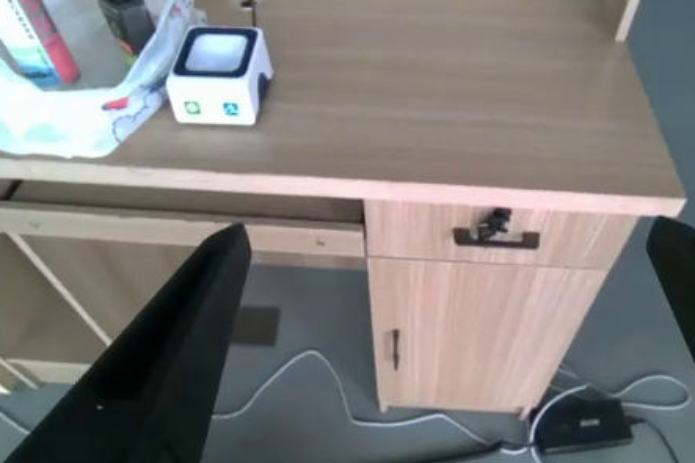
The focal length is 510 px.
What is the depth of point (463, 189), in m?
0.559
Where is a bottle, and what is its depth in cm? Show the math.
Location: (43, 58)
Edges: (4, 43), (49, 16)
Size in pixels = sqrt((49 - 4)^2 + (43 - 16)^2) = 52 px
True size: about 5.5 cm
Depth = focal length * true size / size in pixels = 510 * 5.5 / 52 = 53.9 cm
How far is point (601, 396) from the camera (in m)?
1.191
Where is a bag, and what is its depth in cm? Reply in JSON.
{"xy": [29, 118], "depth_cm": 52.4}
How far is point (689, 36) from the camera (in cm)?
206.9
